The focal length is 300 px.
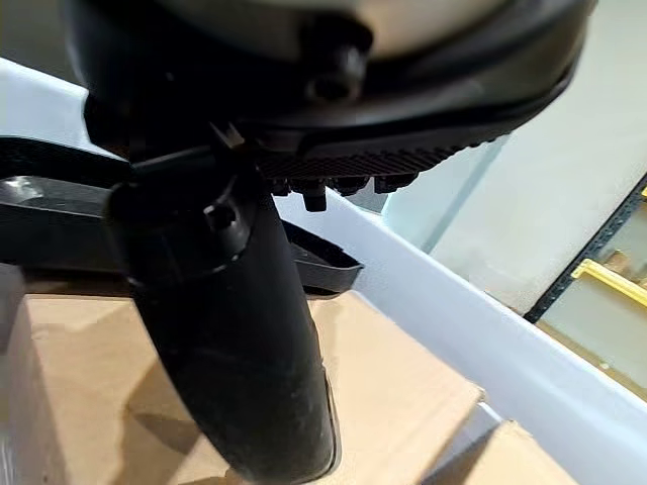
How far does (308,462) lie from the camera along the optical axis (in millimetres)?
88

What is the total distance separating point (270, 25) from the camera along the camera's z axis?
43 mm

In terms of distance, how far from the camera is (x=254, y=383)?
6.5 cm

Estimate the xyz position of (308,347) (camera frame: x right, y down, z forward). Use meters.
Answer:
(-0.003, 0.023, 0.073)

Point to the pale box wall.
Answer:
(425,274)

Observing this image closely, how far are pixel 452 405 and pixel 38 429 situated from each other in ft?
0.686

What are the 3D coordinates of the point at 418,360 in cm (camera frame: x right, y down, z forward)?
(7.1, 8.0, 22.5)

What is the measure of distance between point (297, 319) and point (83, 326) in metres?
0.128

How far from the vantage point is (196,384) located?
0.204 ft

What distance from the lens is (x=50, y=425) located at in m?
0.103

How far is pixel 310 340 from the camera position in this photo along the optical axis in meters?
0.075

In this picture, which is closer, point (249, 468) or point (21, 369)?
point (249, 468)

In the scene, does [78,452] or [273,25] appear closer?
[273,25]

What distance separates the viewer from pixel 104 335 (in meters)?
0.140

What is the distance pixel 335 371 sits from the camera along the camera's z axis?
0.183 m

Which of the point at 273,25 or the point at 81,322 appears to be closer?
the point at 273,25

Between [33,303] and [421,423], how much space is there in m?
0.206
